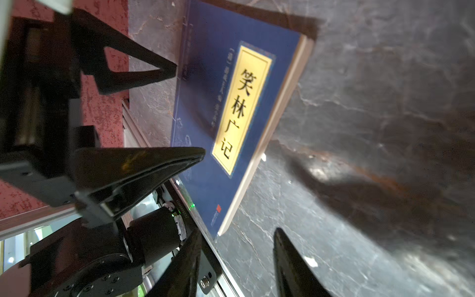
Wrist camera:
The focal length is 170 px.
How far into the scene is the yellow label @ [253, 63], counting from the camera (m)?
0.113
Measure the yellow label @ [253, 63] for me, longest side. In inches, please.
3.6
